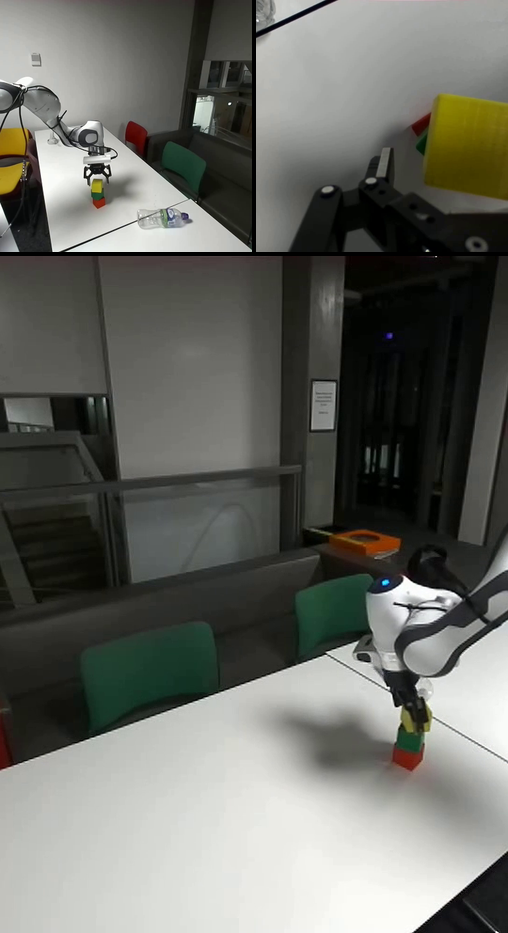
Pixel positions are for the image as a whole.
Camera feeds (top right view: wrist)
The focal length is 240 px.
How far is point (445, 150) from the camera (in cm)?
14.1
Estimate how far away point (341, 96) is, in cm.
27.7
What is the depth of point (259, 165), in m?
0.289
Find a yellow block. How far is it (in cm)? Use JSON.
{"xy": [478, 147], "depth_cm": 13.9}
